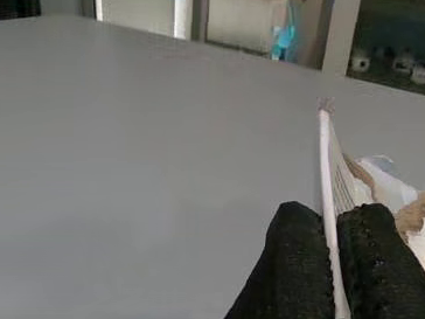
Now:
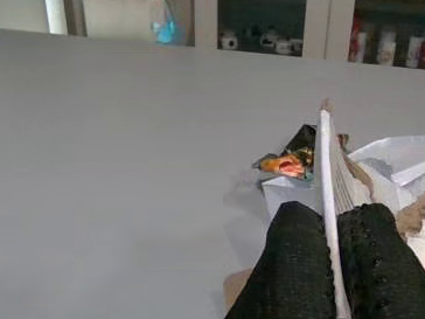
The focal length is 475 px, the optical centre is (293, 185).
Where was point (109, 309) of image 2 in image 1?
out of view
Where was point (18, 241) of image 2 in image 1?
out of view
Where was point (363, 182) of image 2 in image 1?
moved
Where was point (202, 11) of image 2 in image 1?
[339, 25]
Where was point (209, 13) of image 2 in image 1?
[346, 29]
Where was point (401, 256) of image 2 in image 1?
on the gripper
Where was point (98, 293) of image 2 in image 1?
out of view
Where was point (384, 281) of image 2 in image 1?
on the gripper
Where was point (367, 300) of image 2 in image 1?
on the gripper
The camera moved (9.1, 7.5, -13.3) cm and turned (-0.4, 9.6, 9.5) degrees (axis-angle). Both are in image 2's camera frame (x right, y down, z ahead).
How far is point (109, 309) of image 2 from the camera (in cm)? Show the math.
In image 1: out of view, so can't triangulate
Depth ≈ 23.3 cm
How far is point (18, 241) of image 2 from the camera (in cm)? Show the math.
In image 1: out of view, so can't triangulate
Depth ≈ 27.4 cm
